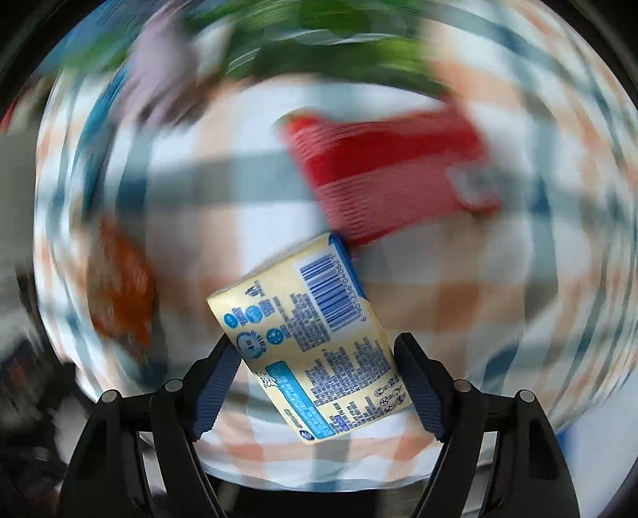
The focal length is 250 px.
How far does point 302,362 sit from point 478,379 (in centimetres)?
14.1

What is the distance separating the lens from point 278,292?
10.1 centimetres

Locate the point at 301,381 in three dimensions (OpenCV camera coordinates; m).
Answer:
(-0.007, 0.053, 0.107)

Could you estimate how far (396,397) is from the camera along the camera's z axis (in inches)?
4.22

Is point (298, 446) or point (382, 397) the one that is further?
point (298, 446)

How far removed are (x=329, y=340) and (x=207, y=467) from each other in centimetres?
22.6

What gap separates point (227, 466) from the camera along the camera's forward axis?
0.172 metres

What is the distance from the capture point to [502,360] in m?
0.139

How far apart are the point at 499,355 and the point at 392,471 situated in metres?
0.149

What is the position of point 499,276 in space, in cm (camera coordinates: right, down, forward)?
(11.9, 0.5, 12.9)

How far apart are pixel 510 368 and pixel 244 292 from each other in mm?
202

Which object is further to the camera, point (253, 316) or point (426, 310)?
point (426, 310)

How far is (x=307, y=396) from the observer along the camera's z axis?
109 mm

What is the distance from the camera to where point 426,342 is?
0.140 m

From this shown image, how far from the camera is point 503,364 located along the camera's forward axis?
14.0 centimetres

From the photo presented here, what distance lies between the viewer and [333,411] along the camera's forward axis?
11.1 cm

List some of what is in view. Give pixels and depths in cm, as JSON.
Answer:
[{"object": "yellow tissue pack", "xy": [306, 318], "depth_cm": 10.2}]
